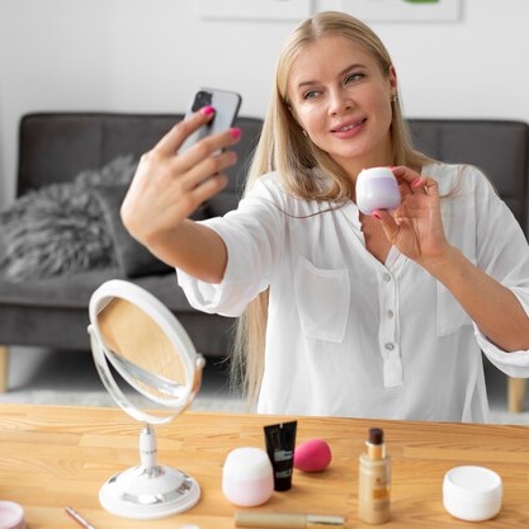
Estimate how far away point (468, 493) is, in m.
1.264
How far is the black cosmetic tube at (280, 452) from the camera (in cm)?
133.6
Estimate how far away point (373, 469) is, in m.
1.246
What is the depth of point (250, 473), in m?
1.292
